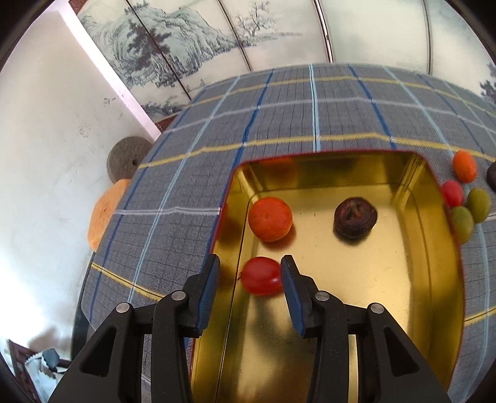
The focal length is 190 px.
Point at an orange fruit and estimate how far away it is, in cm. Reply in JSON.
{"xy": [269, 217], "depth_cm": 14.9}
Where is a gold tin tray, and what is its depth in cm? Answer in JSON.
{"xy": [250, 356], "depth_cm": 12.1}
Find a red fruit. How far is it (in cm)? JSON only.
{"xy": [260, 274], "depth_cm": 13.1}
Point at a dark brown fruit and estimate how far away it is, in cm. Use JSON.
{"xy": [355, 216], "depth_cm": 13.2}
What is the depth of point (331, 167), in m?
0.151
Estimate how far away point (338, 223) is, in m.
0.144
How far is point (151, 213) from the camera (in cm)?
25.4
